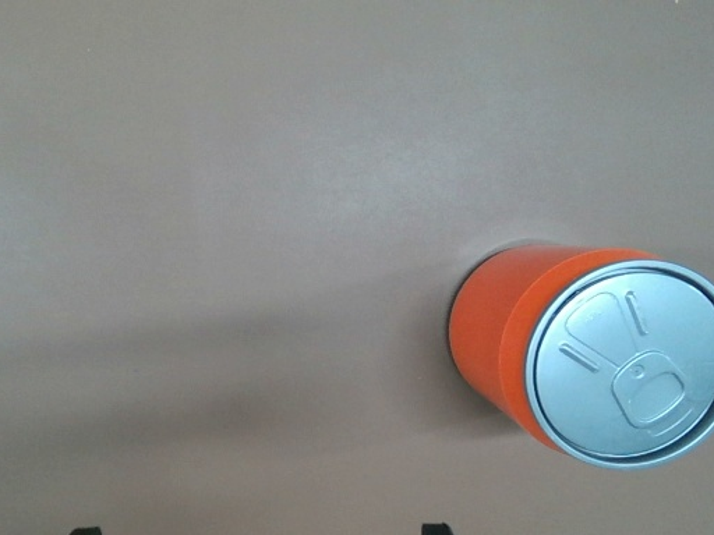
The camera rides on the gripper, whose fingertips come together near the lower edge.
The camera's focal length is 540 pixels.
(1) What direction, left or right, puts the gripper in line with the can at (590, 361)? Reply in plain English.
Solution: Hmm, right.
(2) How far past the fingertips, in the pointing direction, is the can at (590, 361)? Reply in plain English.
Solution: 24.8 centimeters.
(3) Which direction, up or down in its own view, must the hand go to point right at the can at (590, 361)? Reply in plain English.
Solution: Up.
